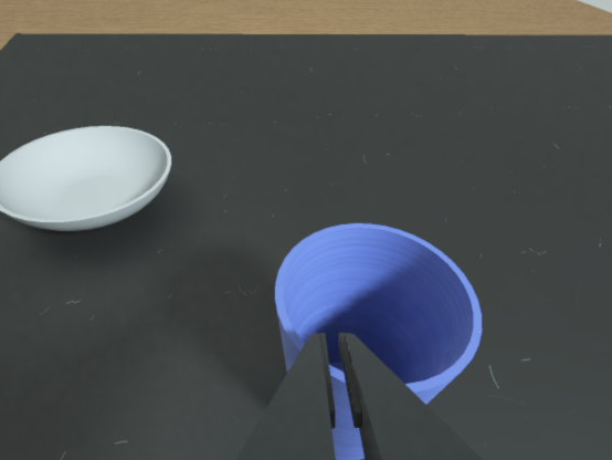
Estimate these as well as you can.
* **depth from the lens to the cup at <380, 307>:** 20.5 centimeters
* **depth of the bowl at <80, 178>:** 34.8 centimeters
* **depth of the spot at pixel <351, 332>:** 22.2 centimeters
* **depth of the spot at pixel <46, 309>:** 25.5 centimeters
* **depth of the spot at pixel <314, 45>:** 65.7 centimeters
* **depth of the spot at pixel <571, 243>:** 33.6 centimeters
